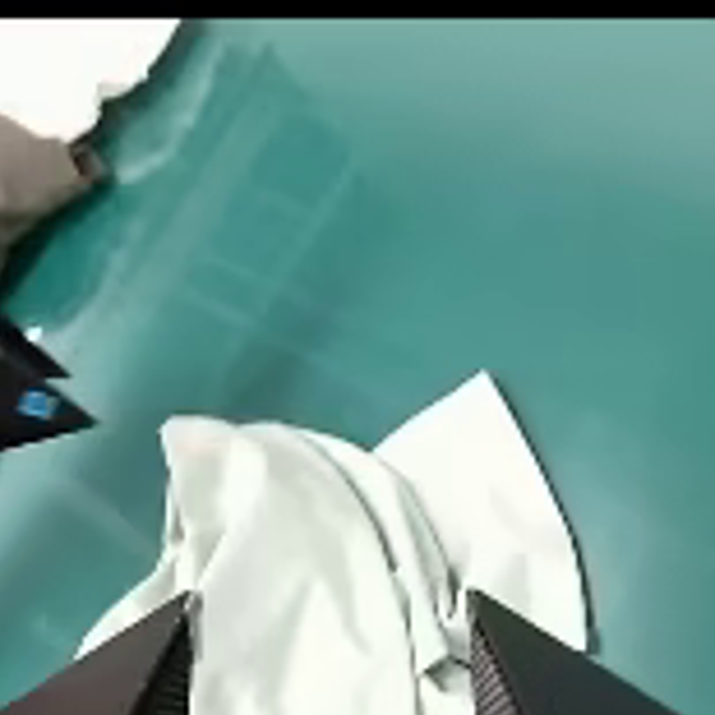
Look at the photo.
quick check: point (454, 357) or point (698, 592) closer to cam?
point (698, 592)
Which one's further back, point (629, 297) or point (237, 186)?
point (237, 186)
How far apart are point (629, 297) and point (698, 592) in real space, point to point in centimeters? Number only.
16.2
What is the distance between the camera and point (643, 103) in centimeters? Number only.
62.9
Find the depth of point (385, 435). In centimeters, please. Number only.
60.5
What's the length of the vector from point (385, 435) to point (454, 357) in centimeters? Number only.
5.9
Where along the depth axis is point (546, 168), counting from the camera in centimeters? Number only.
63.6
